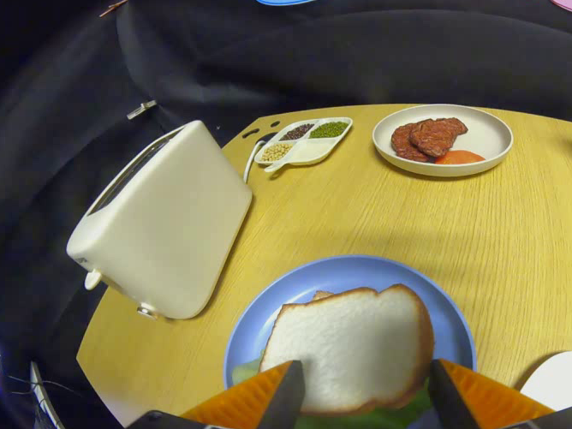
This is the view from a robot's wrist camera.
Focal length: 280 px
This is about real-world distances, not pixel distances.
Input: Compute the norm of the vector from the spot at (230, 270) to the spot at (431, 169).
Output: around 11.1 inches
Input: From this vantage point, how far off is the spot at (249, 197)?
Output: around 16.1 inches
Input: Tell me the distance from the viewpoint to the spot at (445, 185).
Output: around 11.6 inches
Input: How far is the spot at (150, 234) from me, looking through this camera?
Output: around 10.0 inches
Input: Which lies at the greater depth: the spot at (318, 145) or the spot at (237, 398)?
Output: the spot at (318, 145)
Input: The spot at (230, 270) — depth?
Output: around 13.5 inches
